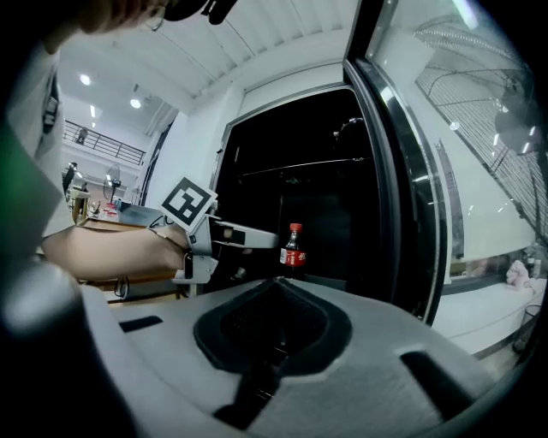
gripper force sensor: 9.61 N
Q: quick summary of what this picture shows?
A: A fisheye wrist-camera view of a gripper in front of a dark open cabinet, with a red-capped soda bottle ahead and a person's arm on the left.
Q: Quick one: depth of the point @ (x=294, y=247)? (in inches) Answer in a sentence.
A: The distance between the lens and the point @ (x=294, y=247) is 11.1 in.
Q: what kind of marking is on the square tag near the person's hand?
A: black and white fiducial-style pattern
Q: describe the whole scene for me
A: A fisheye camera looks over a grey gripper body toward a dark, open cabinet-like space with a red-capped bottle of dark drink in front of it. On the left, a person's arm reaches in beside a device carrying a black and white square tag. The room around it is bright, with white walls, ceiling lights, an upper railing and a glass door or panel on the right.
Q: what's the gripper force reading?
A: The gripper force reads 9.61 N.
